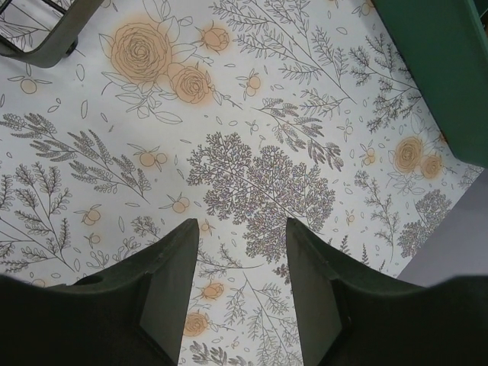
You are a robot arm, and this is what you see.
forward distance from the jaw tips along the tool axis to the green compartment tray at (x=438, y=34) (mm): 157
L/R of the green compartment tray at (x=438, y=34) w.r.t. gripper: right
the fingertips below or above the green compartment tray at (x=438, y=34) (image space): below
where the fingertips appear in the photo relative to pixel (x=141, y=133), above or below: below
